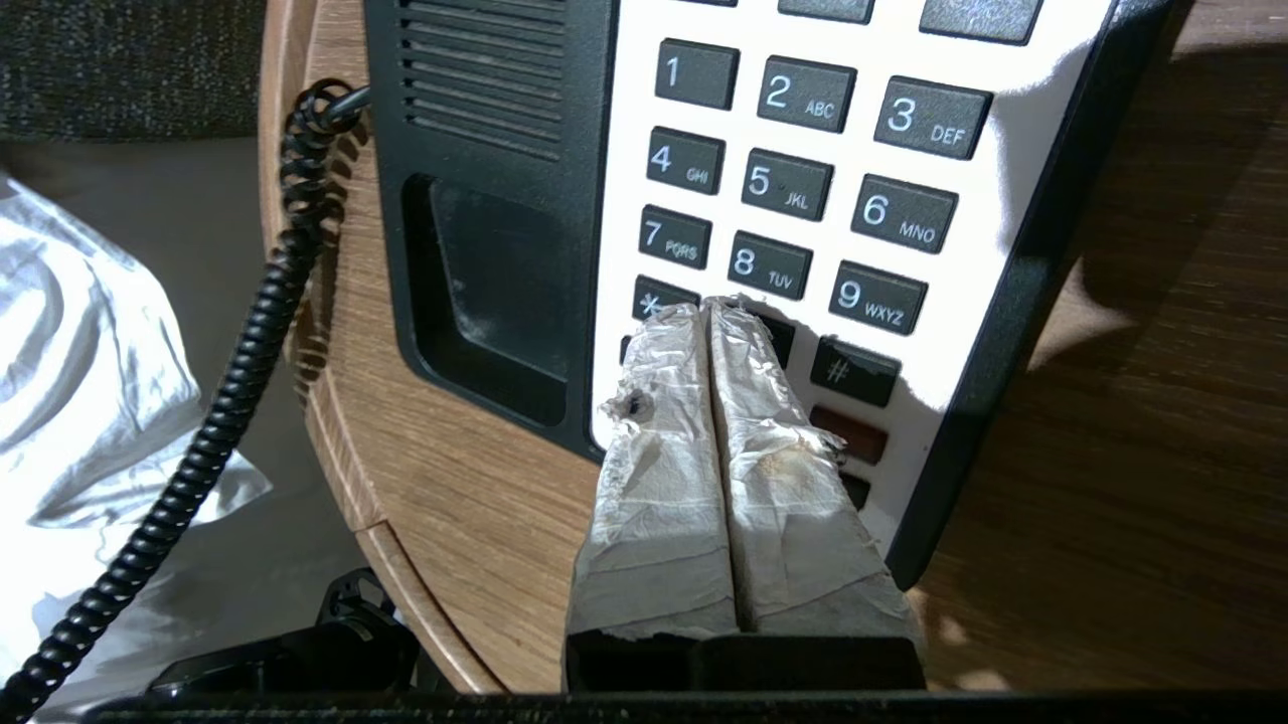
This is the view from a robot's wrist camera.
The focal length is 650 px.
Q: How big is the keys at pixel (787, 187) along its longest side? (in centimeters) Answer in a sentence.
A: I make the keys at pixel (787, 187) about 1.4 cm.
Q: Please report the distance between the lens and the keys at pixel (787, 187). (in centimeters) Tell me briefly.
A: Roughly 10.8 cm from the viewpoint.
